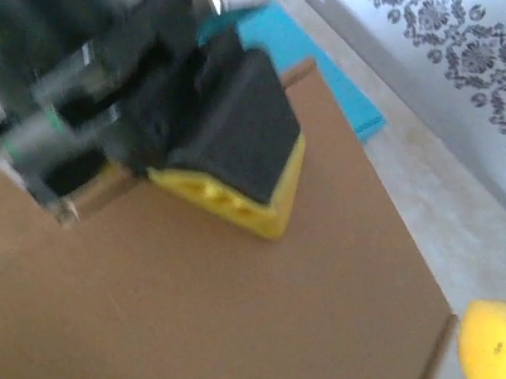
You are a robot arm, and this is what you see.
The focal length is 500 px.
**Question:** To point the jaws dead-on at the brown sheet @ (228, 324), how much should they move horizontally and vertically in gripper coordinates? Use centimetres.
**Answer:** Right 0.4 centimetres, down 5.5 centimetres.

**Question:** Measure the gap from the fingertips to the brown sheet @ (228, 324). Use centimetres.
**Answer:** 7.6 centimetres.

